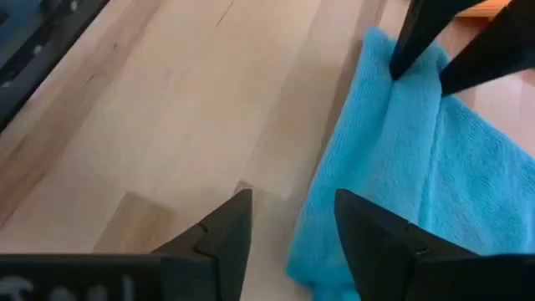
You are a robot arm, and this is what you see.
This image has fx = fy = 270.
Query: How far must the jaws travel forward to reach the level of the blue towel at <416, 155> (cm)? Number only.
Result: 3.9
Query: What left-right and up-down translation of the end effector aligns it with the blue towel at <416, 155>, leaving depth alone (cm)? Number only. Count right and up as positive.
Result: (6.9, 0.3)
